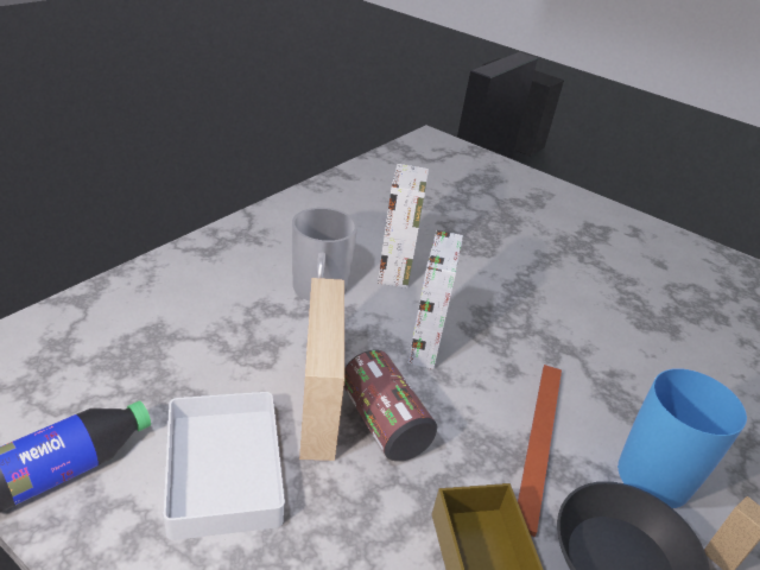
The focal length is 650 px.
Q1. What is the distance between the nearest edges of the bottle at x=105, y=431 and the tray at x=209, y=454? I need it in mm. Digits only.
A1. 18

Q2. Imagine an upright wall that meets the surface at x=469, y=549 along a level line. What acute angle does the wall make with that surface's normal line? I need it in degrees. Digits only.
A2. 0

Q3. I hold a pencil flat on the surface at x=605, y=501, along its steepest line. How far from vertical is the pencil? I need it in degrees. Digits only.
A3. 31

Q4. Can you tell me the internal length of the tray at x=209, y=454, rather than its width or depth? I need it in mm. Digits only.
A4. 150

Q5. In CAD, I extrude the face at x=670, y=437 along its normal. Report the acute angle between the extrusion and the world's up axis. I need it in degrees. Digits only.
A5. 89

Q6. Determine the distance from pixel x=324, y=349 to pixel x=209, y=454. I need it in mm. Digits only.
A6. 175

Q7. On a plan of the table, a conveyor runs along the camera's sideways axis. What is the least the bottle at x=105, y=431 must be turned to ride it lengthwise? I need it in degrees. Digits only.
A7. 41

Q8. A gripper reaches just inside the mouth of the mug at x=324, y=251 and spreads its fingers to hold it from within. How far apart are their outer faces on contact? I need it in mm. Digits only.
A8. 83

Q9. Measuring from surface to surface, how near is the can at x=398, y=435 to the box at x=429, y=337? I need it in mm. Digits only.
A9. 48

